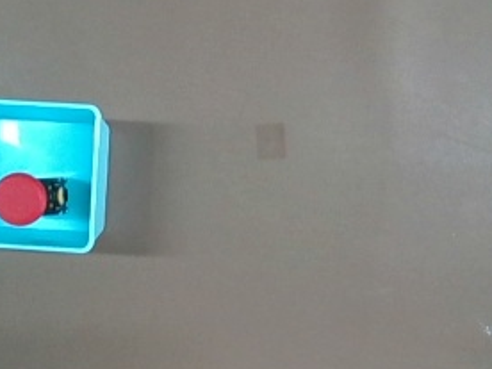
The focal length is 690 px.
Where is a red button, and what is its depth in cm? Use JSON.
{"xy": [20, 195], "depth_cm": 49.3}
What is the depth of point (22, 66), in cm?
56.7
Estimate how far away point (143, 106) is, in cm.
57.2
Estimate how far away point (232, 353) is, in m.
0.58
